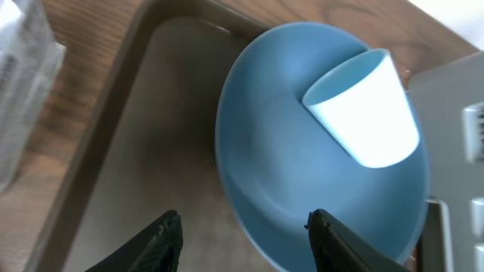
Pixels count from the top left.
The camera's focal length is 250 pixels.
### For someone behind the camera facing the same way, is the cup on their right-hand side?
yes

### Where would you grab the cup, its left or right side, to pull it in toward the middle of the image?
left

